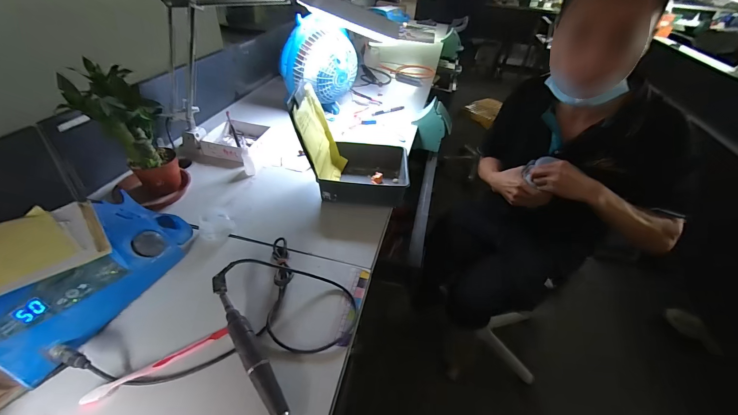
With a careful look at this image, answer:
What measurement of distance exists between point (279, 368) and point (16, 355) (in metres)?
0.268

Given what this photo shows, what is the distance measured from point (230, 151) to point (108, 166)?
22.2cm

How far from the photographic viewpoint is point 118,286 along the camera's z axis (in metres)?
0.412

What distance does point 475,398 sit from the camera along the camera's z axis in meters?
1.089

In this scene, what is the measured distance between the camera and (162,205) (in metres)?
0.562

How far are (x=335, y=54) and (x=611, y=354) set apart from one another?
1.719 meters

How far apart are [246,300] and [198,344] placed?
7.9 cm

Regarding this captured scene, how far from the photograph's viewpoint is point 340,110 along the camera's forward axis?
3.166 ft

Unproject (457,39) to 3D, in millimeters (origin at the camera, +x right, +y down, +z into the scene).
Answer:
(520, -992, 1854)

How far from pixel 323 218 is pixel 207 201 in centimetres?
21.3

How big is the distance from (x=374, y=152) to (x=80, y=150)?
553 millimetres

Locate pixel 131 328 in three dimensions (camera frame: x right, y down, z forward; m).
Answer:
(-0.307, 0.157, 0.407)

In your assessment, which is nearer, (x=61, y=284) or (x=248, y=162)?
(x=61, y=284)

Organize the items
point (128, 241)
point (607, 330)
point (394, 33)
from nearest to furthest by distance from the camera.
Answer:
point (128, 241) < point (394, 33) < point (607, 330)

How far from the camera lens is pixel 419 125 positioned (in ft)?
3.067

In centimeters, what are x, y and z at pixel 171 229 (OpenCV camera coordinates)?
(-31.1, 3.5, 49.5)

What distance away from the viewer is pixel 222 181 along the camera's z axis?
0.651 m

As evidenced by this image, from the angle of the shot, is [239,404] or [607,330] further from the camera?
[607,330]

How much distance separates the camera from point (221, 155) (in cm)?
72.0

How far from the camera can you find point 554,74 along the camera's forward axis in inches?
25.44

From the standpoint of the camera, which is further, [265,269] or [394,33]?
[394,33]

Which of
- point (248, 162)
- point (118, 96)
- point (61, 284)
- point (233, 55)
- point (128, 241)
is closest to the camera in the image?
point (61, 284)

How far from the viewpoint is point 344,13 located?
0.699 m
